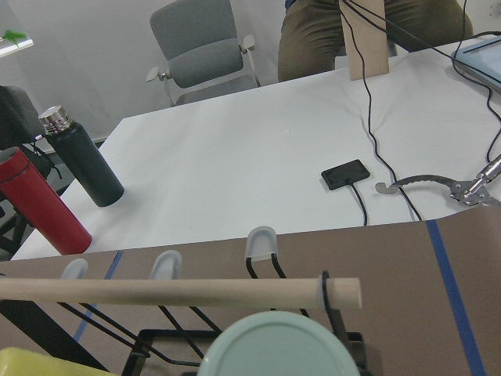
[request] is the dark bottle at column 66, row 136 too wide for a gripper opening of 0.1 m? Write 1 for yes and 0 for no.
[reply] 0
[request] Picture the camera frozen in place: which way must the red bottle at column 23, row 186 move to reach the horizontal centre of the image?
[reply] right
